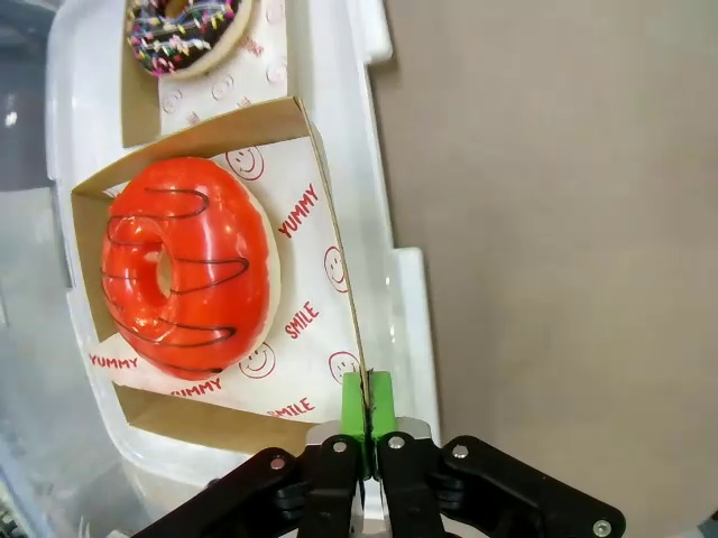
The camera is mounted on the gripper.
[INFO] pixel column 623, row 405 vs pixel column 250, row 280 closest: Pixel column 250, row 280.
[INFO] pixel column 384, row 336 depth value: 233mm.
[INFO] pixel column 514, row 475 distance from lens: 85mm.
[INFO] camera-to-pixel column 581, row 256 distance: 203mm.
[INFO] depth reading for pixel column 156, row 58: 210mm.
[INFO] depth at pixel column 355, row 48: 190mm.
